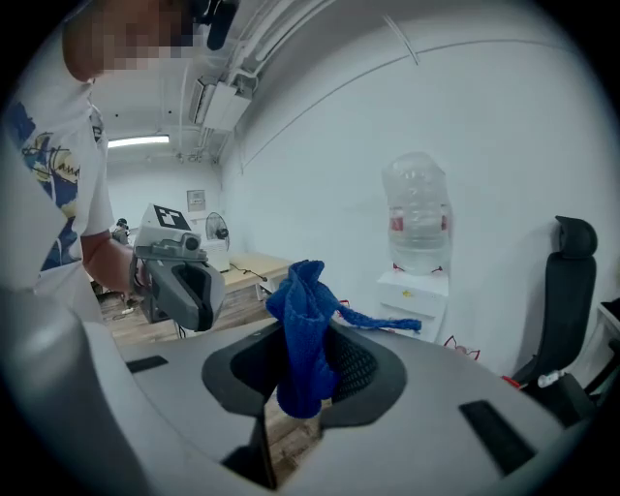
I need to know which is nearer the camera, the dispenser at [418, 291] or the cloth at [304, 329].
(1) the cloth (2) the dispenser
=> (1)
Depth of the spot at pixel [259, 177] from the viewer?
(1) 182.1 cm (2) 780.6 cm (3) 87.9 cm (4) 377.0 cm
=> (1)
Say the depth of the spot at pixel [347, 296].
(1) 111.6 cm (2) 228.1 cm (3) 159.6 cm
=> (1)
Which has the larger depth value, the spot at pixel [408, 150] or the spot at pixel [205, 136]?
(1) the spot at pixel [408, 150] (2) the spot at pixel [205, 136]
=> (2)
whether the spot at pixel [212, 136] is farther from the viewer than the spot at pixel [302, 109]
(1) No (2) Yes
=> (2)
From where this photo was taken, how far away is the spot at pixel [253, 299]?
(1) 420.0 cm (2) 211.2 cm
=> (2)
